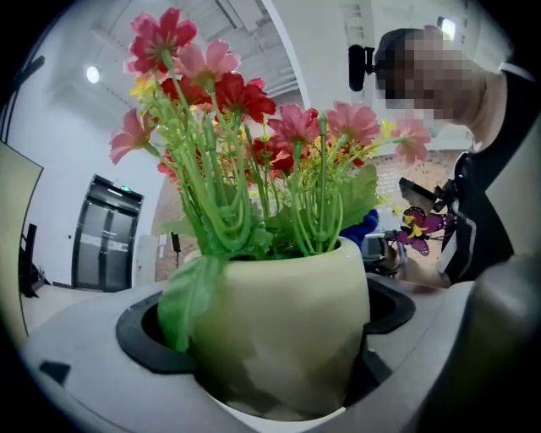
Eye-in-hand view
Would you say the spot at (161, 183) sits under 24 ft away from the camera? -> yes
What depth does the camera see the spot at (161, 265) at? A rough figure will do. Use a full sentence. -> The distance from the camera to the spot at (161, 265) is 9 ft.
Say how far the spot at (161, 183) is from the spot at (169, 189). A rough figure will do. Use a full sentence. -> The spot at (161, 183) and the spot at (169, 189) are 3 ft apart.
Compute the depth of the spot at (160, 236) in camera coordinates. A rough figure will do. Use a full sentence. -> The camera sees the spot at (160, 236) at a depth of 10 ft.
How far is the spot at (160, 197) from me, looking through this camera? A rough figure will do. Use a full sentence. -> Seen from the camera, the spot at (160, 197) lies at a depth of 12 ft.
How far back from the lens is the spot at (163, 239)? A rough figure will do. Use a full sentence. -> The image puts the spot at (163, 239) at a depth of 10 ft.
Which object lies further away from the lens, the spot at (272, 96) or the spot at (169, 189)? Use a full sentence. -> Between the spot at (272, 96) and the spot at (169, 189), the greater distance from the camera belongs to the spot at (169, 189).
